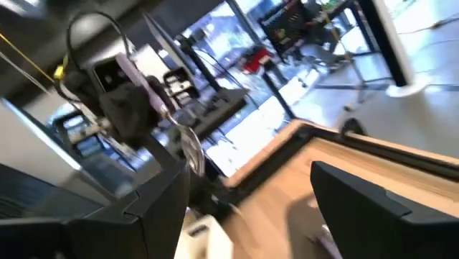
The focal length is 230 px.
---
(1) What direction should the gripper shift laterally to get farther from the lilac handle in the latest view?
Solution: right
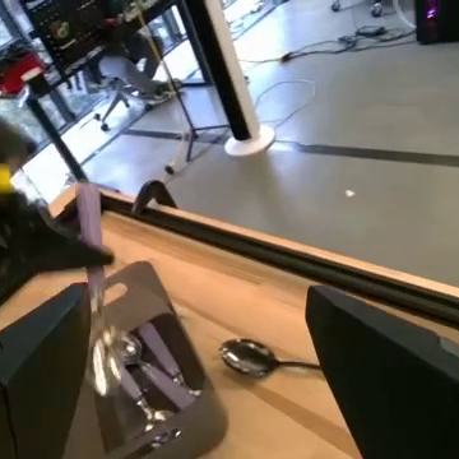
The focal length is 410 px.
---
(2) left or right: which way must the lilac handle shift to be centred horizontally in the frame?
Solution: right
